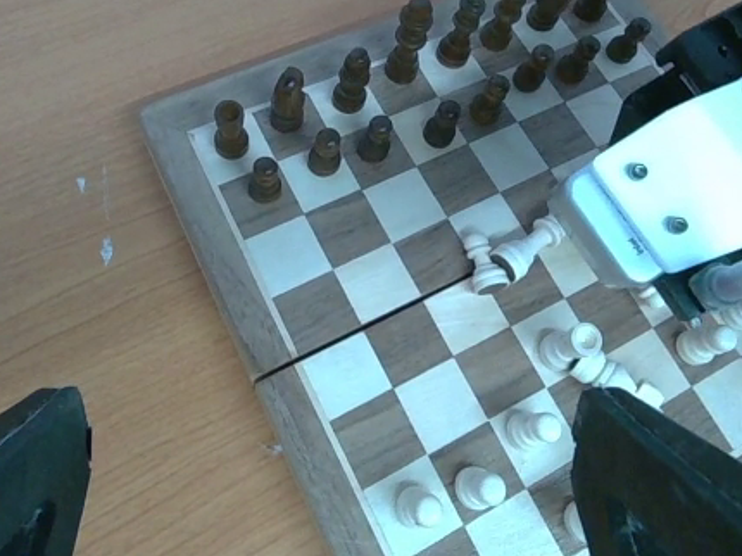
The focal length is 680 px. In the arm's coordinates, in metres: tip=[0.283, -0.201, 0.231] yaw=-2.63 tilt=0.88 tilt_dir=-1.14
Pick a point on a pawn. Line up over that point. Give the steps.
Pawn: pixel (439, 132)
Going straight down, the gripper lands at: (278, 481)
Gap right in the picture ≈ 0.071 m
Gap up in the picture ≈ 0.155 m
Picture right, in the arm's axes = (cos(yaw), sin(yaw)) = (cos(-2.63), sin(-2.63)) = (-0.872, -0.490)
Picture up, in the arm's axes = (-sin(yaw), cos(yaw)) = (0.490, -0.872)
Move = gap right · picture right + gap up · picture up = 0.071 · (-0.872, -0.490) + 0.155 · (0.490, -0.872) = (0.014, -0.170) m
Target = tip + move = (0.283, -0.201) + (0.014, -0.170) = (0.297, -0.371) m
Length of the move = √(0.014² + (-0.170)²) = 0.171 m
Lined up before the move (within 0.02 m)? 0.171 ≥ 0.02, so no
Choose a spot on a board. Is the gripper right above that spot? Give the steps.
Board: pixel (304, 268)
Going straight down, the gripper lands at: (278, 481)
Gap right in the picture ≈ 0.008 m
Gap up in the picture ≈ 0.087 m
Picture right, in the arm's axes = (cos(yaw), sin(yaw)) = (cos(-2.63), sin(-2.63)) = (-0.872, -0.490)
Picture up, in the arm's axes = (-sin(yaw), cos(yaw)) = (0.490, -0.872)
Move = gap right · picture right + gap up · picture up = 0.008 · (-0.872, -0.490) + 0.087 · (0.490, -0.872) = (0.036, -0.080) m
Target = tip + move = (0.283, -0.201) + (0.036, -0.080) = (0.319, -0.281) m
Length of the move = √(0.036² + (-0.080)²) = 0.088 m
Lined up (within 0.02 m)? 0.088 ≥ 0.02, so no
